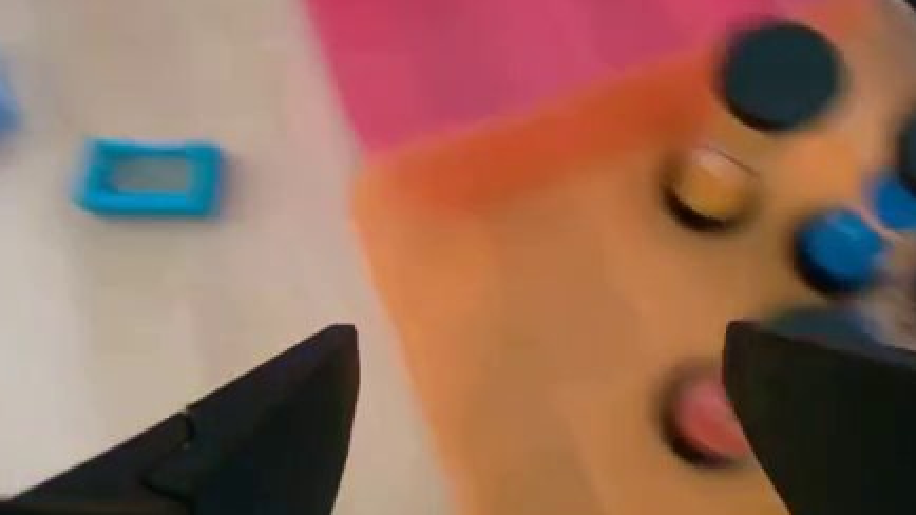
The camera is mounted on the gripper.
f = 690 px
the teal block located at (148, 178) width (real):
4 centimeters
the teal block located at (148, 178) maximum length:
7 centimeters
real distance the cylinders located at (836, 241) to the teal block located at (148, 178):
32 centimeters
